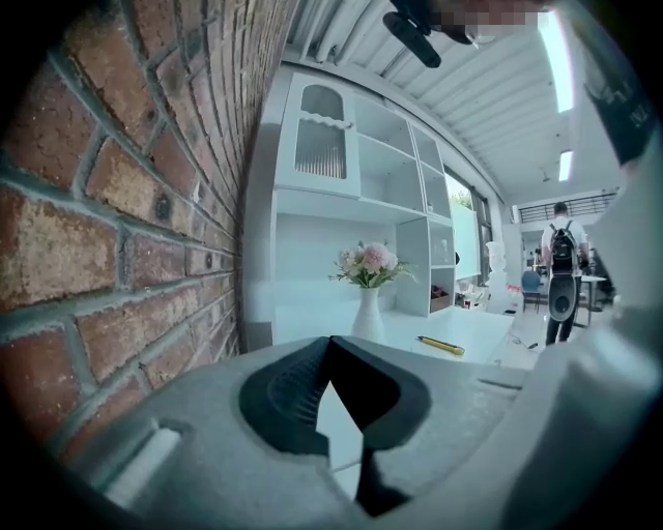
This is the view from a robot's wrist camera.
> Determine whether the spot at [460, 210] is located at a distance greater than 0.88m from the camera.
yes
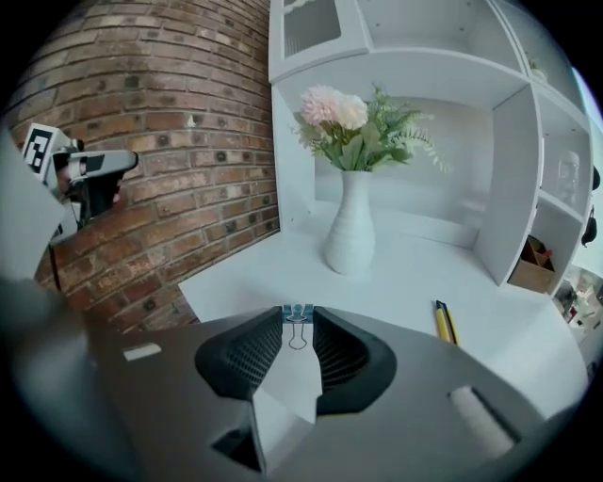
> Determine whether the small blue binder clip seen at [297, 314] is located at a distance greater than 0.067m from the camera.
yes
